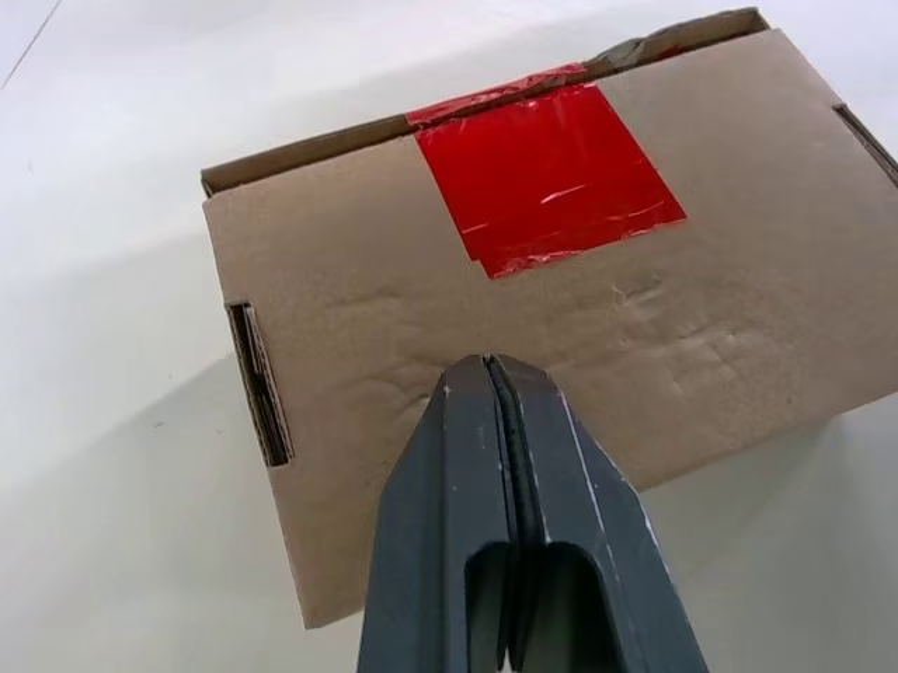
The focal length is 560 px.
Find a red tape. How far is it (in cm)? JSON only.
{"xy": [547, 174], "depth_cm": 12.0}
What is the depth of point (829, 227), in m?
0.11
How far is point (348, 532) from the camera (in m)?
0.09
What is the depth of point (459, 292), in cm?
10.9
